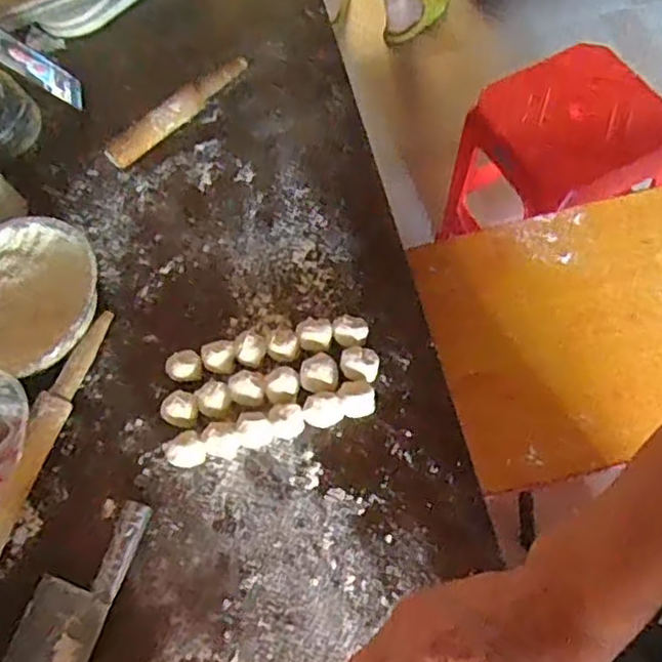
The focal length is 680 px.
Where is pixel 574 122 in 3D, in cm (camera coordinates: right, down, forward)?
(44.6, -38.2, 124.5)

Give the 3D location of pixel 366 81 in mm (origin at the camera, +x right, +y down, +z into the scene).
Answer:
(113, -800, 2176)

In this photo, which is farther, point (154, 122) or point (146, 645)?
point (154, 122)

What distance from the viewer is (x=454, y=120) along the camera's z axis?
2174 mm

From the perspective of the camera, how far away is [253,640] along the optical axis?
67.1 cm

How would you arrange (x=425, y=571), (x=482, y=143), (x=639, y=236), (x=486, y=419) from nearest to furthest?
1. (x=425, y=571)
2. (x=486, y=419)
3. (x=639, y=236)
4. (x=482, y=143)

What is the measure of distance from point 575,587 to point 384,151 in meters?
1.804

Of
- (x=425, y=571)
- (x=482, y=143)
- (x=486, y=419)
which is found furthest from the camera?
(x=482, y=143)

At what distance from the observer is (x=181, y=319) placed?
85.9 cm

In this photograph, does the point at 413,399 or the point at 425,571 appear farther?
the point at 413,399

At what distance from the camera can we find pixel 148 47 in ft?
3.629

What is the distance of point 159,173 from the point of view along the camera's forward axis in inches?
38.22

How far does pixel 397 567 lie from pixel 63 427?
423 millimetres

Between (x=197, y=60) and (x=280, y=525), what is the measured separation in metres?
0.746

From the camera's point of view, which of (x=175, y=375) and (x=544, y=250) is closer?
(x=175, y=375)

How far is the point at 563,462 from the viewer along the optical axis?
0.897m

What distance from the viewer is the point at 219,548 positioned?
0.716m

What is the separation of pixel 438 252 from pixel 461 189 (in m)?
0.450

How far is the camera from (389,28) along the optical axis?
211.5 cm

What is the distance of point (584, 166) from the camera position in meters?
1.283

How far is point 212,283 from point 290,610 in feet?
1.343

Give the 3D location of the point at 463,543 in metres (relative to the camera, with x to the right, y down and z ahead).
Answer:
(0.134, 0.215, 0.688)

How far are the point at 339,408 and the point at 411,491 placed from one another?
0.117 m
